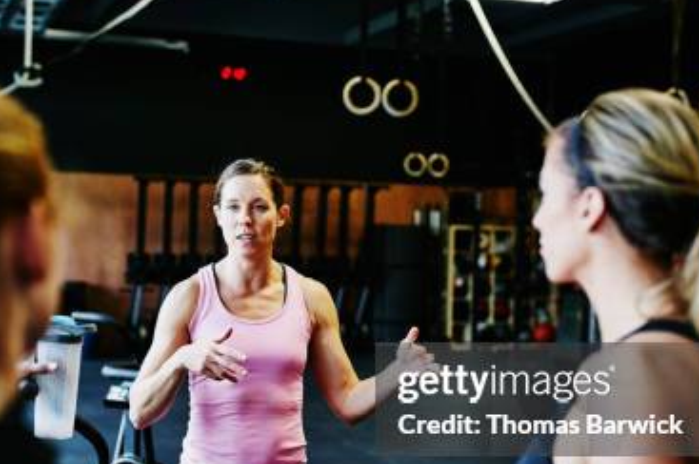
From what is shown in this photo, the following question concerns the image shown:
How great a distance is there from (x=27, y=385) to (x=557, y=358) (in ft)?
25.8

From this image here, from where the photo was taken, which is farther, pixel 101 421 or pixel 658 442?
pixel 101 421

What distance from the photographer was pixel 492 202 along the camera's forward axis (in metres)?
13.3

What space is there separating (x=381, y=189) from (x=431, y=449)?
6284mm

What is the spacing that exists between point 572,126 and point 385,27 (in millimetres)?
10065

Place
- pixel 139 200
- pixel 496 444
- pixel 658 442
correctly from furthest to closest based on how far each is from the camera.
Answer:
pixel 139 200 → pixel 496 444 → pixel 658 442

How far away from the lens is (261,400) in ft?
7.72

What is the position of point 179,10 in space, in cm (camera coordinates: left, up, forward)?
(178, 233, 1074)

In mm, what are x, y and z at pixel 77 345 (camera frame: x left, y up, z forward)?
(690, -287, 2549)

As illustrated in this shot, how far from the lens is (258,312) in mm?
2452

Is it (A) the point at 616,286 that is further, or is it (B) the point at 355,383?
(B) the point at 355,383

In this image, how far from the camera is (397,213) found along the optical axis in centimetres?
1288

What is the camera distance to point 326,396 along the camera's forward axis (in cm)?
258

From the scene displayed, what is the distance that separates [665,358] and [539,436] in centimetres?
25

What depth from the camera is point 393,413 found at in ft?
23.3

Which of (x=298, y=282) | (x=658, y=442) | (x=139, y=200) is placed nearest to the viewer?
(x=658, y=442)

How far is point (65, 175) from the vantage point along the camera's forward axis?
36.3 ft

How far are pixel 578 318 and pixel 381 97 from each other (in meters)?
5.87

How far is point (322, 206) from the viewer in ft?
39.4

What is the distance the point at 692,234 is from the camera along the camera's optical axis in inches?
50.1

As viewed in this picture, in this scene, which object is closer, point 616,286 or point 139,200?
point 616,286

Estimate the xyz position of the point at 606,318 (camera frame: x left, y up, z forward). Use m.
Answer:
(-0.32, -0.11, 1.30)

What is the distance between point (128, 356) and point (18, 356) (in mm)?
10172
